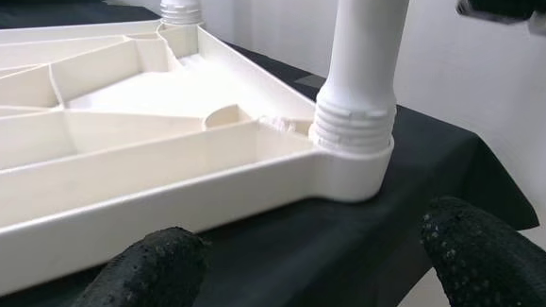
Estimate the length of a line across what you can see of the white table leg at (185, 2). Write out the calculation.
Physical span ≈ 4.7 cm
Edges: (161, 2), (199, 2)
Span in pixels = 199 - 161 = 38 px
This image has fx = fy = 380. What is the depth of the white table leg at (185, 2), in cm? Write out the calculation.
Distance = focal length × physical span / span in pixels = 380 × 4.7 / 38 = 47.0 cm
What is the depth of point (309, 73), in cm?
53.6
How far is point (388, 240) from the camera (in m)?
0.278
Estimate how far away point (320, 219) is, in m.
0.262
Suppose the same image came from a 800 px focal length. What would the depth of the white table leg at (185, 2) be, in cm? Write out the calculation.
Distance = focal length × physical span / span in pixels = 800 × 4.7 / 38 = 98.9 cm
